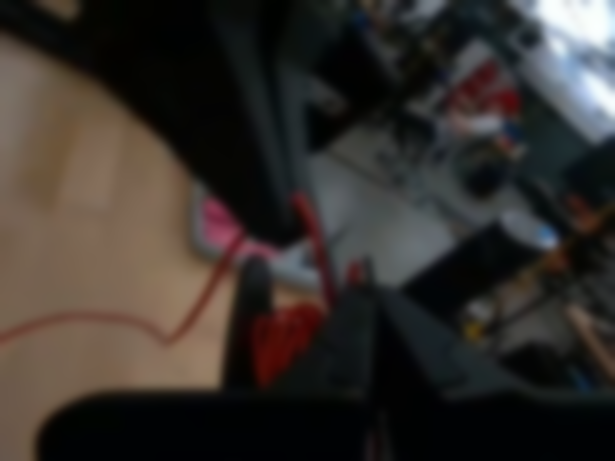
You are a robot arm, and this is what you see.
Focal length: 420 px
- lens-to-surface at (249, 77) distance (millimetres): 109
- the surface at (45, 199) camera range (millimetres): 394
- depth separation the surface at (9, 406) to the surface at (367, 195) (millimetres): 2899
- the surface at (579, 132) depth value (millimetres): 4294
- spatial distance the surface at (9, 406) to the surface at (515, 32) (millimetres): 5414
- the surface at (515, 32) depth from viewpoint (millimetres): 4477
